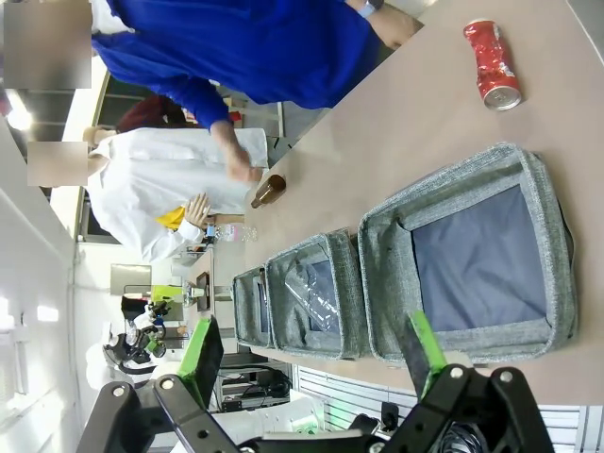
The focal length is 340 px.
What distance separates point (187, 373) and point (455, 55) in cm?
54.2

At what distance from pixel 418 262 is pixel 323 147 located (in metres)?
0.405

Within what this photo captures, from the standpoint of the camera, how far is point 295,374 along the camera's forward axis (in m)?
1.145

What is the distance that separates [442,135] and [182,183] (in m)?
0.996

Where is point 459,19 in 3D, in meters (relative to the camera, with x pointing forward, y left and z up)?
(0.425, -0.248, 0.339)

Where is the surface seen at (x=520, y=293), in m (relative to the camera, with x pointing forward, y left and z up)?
(0.344, -0.259, -0.072)

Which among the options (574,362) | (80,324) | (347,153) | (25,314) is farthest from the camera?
(80,324)

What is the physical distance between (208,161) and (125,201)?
0.352m

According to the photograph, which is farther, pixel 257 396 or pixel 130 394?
pixel 257 396

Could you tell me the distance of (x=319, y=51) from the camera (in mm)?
661

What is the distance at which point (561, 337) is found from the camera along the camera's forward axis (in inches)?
10.23

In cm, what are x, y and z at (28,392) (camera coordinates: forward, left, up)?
(228.6, 268.4, -155.7)

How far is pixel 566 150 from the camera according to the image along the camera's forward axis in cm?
29.8

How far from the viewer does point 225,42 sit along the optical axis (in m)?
0.601

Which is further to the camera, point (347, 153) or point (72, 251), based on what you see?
point (72, 251)

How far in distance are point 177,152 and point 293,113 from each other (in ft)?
6.087

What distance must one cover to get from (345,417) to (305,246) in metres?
0.545

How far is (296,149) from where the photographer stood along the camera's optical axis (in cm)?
92.4

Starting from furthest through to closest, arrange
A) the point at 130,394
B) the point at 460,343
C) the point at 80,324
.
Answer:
1. the point at 80,324
2. the point at 460,343
3. the point at 130,394

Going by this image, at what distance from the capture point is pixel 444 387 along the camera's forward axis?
3.47 inches

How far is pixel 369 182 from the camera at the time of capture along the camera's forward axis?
634 millimetres

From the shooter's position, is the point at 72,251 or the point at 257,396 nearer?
the point at 257,396

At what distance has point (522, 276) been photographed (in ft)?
1.127
